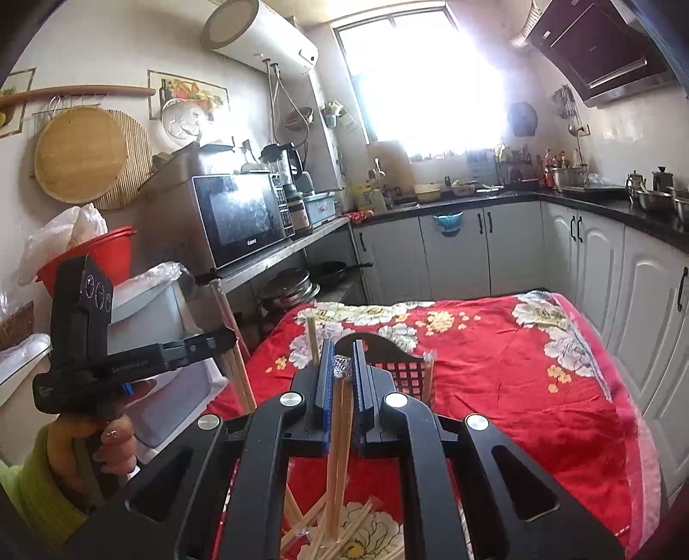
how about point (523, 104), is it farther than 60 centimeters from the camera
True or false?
True.
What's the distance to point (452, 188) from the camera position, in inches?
Around 69.2 inches.
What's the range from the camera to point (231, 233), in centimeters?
Around 70.7 centimeters.
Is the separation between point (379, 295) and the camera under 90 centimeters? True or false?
False.
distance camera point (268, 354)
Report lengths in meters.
Around 0.630 meters.
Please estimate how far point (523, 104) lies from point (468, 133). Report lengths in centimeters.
Around 59.9 centimeters.
